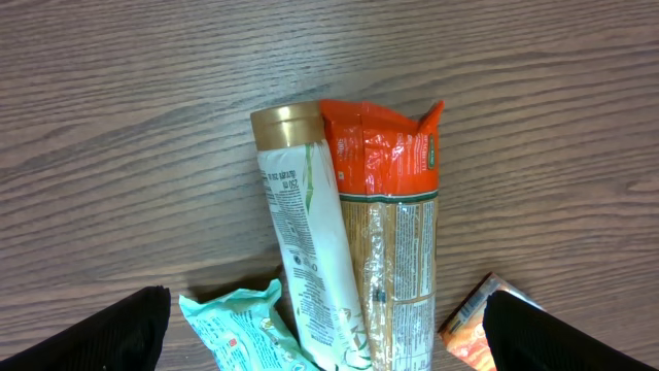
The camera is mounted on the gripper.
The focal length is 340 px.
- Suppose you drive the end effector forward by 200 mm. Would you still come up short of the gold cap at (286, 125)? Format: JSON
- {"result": false}
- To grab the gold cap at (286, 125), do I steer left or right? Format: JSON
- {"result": "left"}
